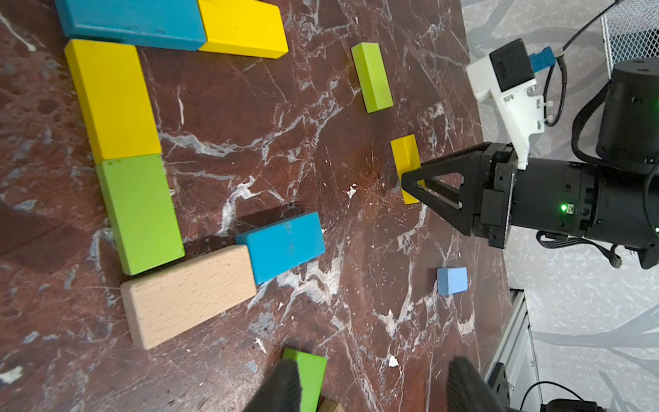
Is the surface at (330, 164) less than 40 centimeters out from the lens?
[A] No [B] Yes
[B]
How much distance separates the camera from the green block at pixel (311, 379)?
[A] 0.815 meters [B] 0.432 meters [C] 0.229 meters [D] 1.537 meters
[C]
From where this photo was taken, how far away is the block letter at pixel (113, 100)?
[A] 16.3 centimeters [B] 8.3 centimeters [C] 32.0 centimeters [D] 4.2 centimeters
[A]
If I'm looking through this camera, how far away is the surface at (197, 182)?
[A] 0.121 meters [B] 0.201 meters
[B]
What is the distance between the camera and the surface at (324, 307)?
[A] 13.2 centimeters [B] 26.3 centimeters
[B]
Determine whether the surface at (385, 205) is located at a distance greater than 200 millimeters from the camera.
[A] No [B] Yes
[B]
